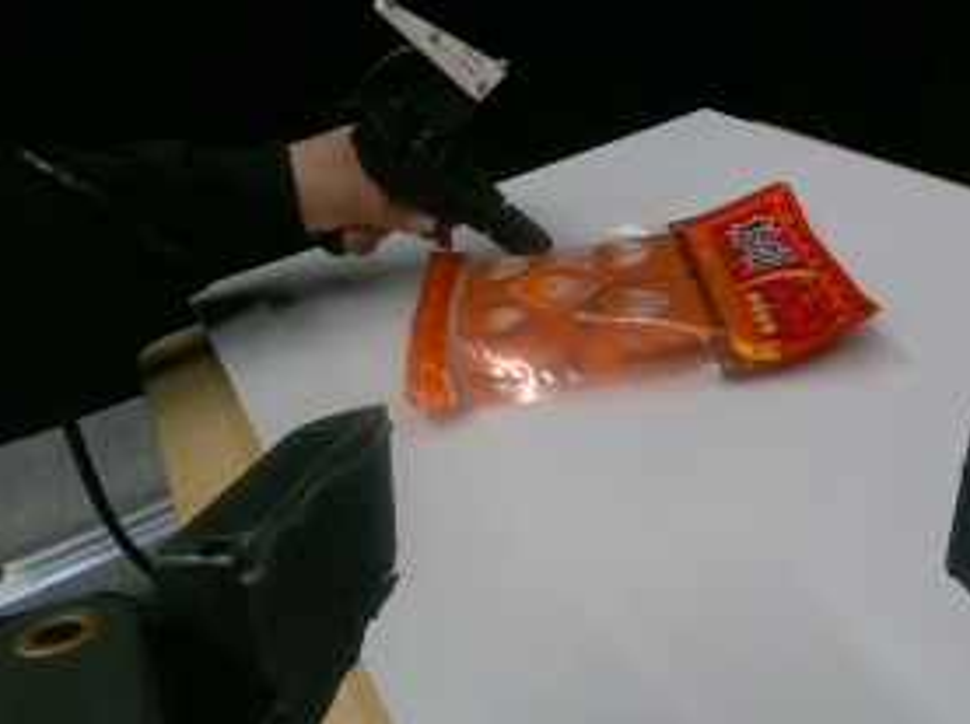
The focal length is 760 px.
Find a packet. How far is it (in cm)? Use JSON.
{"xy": [719, 288], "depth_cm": 43.5}
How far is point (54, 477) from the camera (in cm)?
144.5
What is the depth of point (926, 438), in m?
0.355
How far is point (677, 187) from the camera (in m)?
0.607
